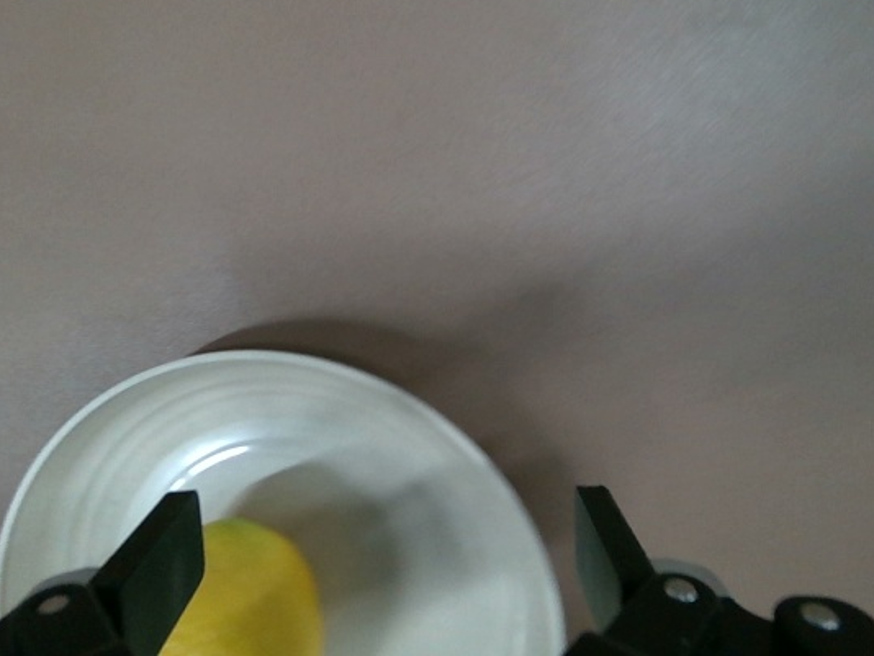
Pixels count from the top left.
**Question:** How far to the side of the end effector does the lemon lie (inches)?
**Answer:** Left: 1.7 inches.

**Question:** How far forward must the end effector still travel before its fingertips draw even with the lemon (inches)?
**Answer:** 0.9 inches.

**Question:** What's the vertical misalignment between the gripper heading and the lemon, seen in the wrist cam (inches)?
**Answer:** Down: 1.9 inches.

